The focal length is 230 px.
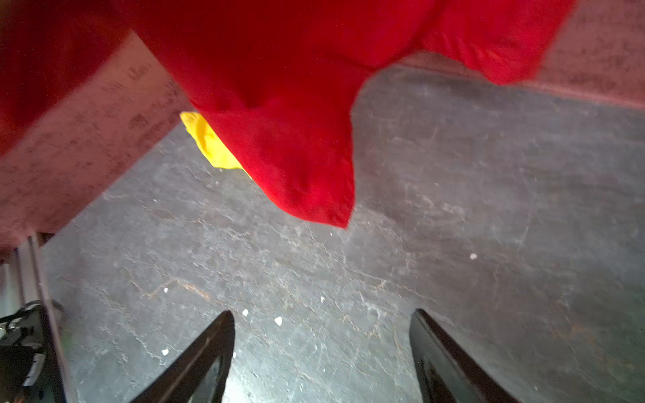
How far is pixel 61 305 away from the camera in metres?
0.376

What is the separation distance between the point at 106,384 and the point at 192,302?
0.133 m

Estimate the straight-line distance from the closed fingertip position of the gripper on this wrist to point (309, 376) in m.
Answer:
0.199

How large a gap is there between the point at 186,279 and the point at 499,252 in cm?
41.6

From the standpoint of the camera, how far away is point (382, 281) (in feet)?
0.891

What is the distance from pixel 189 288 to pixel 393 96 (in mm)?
457

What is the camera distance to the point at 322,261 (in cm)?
30.2

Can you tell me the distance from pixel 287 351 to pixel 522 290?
26.0 centimetres

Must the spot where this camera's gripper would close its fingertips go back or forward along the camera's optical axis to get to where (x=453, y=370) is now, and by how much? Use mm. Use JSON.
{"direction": "back", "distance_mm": 29}

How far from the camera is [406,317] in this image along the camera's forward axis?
0.813ft

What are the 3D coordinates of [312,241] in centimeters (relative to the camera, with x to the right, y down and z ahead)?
(-0.9, 6.1, 32.0)

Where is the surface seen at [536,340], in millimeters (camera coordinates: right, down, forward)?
(205, 128, 213)

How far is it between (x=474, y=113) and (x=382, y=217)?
22.4 centimetres

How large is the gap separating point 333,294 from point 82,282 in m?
0.440

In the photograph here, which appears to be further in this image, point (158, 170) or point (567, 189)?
point (158, 170)

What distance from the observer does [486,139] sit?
330 mm

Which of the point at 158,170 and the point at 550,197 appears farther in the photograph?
the point at 158,170

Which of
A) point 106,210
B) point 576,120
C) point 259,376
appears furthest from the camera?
point 106,210

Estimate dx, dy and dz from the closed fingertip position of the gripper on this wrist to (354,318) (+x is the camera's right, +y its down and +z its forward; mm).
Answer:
(42, 81, 166)

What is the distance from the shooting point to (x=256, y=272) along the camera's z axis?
0.318 meters

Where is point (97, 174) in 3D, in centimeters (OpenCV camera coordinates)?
(-52.9, -4.8, 54.1)

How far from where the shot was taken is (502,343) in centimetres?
21.8

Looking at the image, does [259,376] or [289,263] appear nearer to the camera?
[259,376]

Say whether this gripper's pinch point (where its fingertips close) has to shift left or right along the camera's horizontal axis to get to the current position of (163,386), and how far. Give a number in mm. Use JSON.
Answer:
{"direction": "left", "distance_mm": 42}

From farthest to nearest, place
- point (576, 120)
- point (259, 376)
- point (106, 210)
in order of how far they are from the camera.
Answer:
1. point (106, 210)
2. point (576, 120)
3. point (259, 376)

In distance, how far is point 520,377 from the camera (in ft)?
0.667

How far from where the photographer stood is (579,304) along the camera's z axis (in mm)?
217
